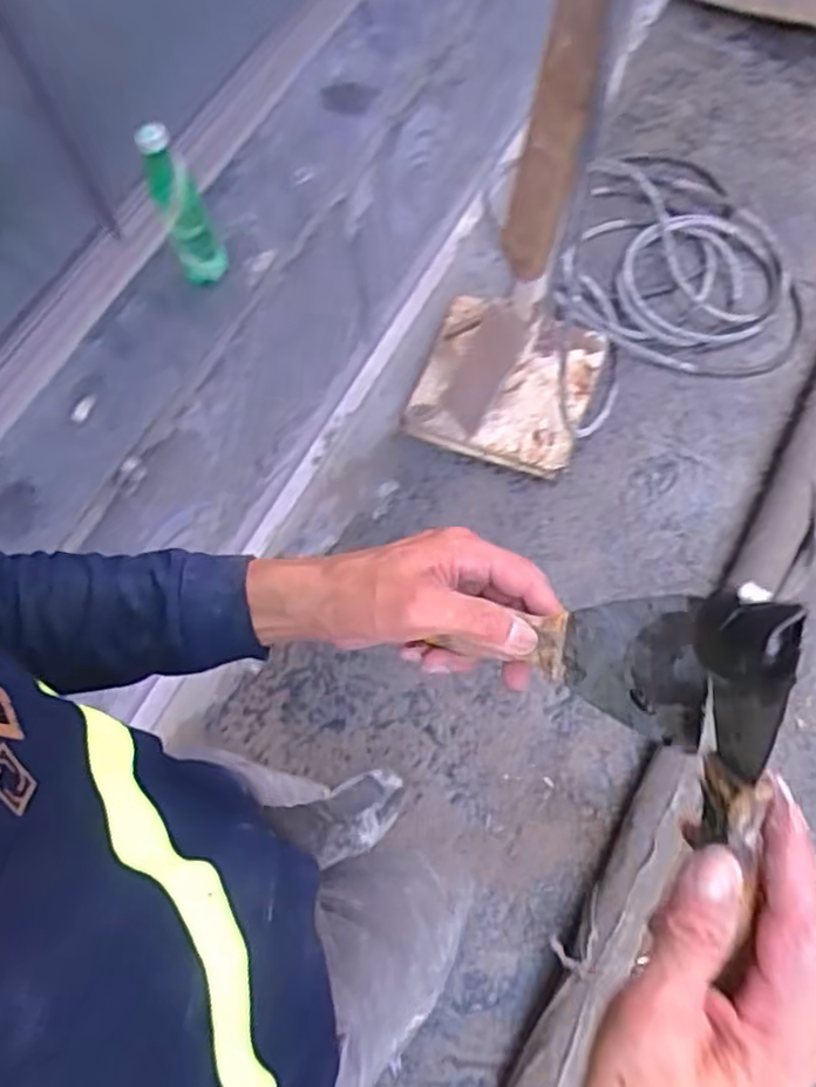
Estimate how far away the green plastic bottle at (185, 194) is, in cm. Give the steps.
Edges: (143, 125), (214, 283)
True size parallel to the image plane ~ 23.9 cm
Apparent size = sqrt((214 - 143)**2 + (283 - 125)**2) = 173 px
Focal length ~ 770 px
Depth = focal length * true size / apparent size = 770 * 23.9 / 173 = 106.4 cm
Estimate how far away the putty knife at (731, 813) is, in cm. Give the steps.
Edges: (781, 601), (721, 990)
True size parallel to the image plane ~ 15.1 cm
Apparent size = sqrt((781 - 721)**2 + (990 - 601)**2) = 394 px
Depth = focal length * true size / apparent size = 770 * 15.1 / 394 = 29.5 cm
